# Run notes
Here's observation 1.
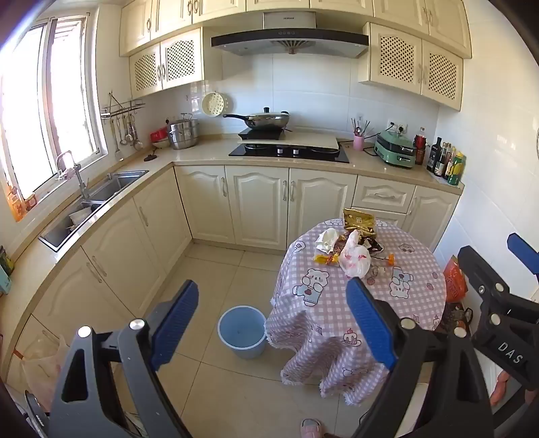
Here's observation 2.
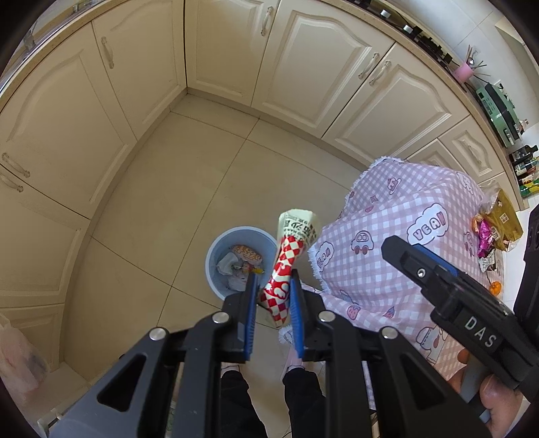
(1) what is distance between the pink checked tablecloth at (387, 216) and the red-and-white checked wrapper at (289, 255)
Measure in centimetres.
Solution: 30.3 centimetres.
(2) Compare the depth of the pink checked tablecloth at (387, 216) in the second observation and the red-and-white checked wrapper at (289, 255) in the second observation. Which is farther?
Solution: The pink checked tablecloth.
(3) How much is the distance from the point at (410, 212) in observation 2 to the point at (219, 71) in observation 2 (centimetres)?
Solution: 99.0 centimetres.
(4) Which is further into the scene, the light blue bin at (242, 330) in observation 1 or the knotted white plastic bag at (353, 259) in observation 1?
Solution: The light blue bin.
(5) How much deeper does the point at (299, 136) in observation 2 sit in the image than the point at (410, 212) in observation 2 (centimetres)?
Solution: 76.1 centimetres.
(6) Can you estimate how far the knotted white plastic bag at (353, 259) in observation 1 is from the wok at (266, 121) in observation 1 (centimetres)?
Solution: 105.2 centimetres.
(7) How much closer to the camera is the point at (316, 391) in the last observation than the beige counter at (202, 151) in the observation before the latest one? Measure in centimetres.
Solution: 78.5 centimetres.
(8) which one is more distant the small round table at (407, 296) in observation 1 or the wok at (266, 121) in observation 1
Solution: The wok.
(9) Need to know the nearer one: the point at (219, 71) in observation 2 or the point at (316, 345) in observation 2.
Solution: The point at (316, 345) in observation 2.
